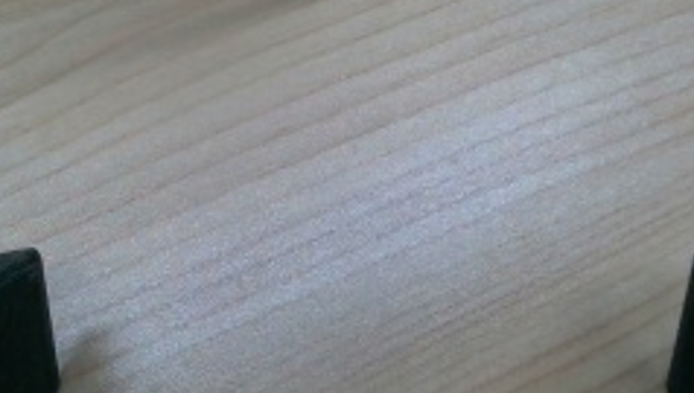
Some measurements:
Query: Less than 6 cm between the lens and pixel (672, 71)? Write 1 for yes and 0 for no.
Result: 0
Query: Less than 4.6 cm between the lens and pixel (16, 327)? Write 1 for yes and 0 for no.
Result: 0
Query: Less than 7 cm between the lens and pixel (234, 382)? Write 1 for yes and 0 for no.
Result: 0
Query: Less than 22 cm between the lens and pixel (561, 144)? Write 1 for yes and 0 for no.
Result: 1
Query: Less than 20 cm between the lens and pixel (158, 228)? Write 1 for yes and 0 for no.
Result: 1
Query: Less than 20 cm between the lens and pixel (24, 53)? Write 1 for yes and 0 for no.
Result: 1
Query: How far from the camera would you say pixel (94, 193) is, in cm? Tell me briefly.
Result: 10.9 cm from the camera.
